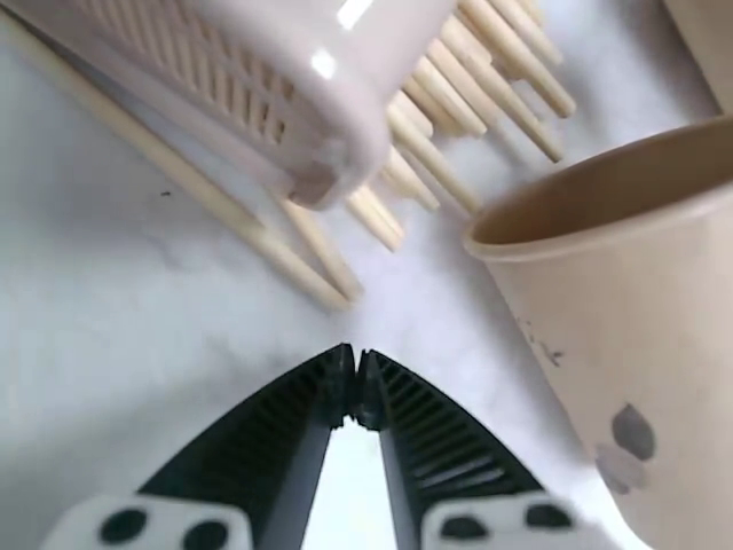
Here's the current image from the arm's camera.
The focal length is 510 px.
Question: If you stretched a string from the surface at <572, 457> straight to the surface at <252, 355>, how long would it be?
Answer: Around 11.4 cm, point to point.

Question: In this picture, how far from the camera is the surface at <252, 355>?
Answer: The camera is 13.8 cm from the surface at <252, 355>.

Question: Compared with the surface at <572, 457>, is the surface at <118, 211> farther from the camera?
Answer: Nope

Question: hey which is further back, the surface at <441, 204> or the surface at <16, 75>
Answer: the surface at <441, 204>

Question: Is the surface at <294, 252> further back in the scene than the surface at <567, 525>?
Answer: Yep

